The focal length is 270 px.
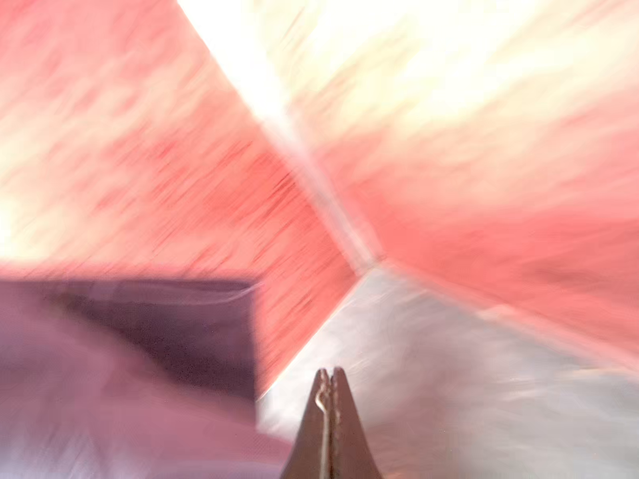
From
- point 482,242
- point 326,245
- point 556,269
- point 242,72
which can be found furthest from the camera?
point 326,245

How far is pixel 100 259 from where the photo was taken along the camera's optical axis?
48.0 centimetres

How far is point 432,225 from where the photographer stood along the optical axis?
0.43m

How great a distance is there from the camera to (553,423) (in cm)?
32.1

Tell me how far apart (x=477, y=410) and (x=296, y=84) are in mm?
533

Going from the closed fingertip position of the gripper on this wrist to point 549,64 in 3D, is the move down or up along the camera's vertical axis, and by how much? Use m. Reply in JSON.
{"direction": "up", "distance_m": 0.166}

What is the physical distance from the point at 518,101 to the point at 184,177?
1.714 ft

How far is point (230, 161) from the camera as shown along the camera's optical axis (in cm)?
55.8

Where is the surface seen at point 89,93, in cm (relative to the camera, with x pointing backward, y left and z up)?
(-43.3, 36.7, 21.8)

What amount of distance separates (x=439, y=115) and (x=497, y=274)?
9.85 inches

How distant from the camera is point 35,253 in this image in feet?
1.44

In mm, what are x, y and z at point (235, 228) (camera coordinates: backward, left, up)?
(-588, 182, 23)

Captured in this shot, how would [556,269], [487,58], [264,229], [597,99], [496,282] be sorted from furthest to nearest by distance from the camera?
1. [264,229]
2. [496,282]
3. [556,269]
4. [487,58]
5. [597,99]

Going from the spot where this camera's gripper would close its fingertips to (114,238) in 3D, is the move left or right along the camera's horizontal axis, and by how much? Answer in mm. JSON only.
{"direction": "left", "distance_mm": 363}

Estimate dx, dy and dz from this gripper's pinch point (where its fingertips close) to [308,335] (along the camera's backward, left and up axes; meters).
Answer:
(-0.581, 0.027, -0.174)

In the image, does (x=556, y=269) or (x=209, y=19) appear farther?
(x=209, y=19)

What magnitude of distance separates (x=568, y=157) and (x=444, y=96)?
117 mm

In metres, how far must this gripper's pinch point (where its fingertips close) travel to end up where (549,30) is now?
0.25

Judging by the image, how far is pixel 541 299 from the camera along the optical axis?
365 mm

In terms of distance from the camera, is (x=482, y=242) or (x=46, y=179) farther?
(x=46, y=179)

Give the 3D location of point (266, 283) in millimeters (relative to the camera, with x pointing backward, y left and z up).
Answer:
(-647, 126, -98)

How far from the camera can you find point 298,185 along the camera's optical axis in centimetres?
64.6

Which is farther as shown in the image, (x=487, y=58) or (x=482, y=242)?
(x=482, y=242)

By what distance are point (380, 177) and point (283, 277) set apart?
0.35 metres

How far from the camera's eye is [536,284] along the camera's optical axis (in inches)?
13.86

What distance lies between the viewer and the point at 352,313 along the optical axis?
2.093 ft

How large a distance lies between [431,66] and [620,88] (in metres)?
0.14
